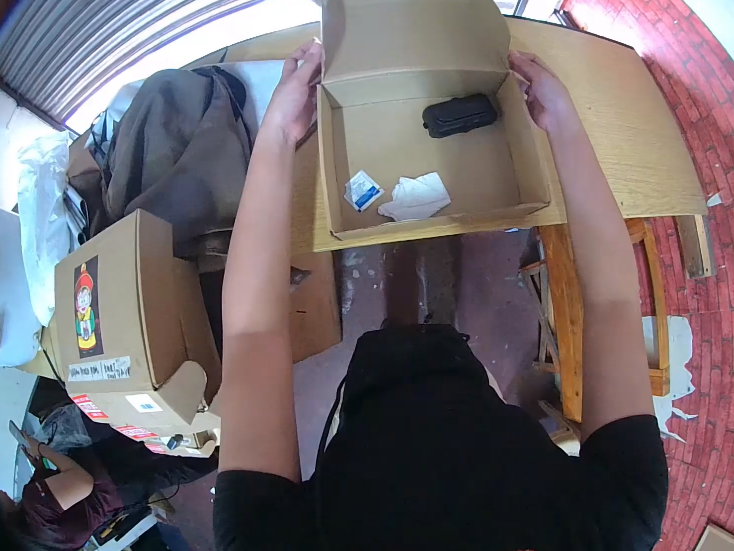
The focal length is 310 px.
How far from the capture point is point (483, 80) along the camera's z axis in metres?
0.360

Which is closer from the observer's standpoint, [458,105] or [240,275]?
[240,275]

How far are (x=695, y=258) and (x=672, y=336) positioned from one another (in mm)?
251

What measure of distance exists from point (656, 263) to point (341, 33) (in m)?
0.919

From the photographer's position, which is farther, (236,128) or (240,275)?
(236,128)

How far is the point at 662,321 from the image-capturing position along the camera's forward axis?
0.521 meters

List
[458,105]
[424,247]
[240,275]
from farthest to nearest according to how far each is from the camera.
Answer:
[424,247], [458,105], [240,275]

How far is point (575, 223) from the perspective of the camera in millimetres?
294

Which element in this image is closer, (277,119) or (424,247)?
(277,119)

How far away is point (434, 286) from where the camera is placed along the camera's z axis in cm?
140.2

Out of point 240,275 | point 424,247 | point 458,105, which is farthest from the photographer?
point 424,247

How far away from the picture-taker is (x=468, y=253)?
140.3cm

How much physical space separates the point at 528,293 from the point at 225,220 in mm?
1319

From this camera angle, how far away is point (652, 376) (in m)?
0.517

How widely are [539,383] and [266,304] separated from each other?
1.418 meters

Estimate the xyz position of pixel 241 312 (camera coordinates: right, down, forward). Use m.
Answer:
(-0.130, 0.037, 0.294)

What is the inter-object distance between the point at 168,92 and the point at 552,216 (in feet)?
2.198

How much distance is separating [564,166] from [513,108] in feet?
0.396

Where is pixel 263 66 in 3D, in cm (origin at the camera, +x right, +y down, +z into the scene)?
(-20.6, -38.2, 44.7)

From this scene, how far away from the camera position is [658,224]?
1.783 feet

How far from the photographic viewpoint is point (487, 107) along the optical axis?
0.383 meters

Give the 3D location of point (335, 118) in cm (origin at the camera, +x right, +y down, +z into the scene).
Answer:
(-5.1, -22.7, 40.1)

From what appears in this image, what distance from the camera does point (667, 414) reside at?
18.71 inches
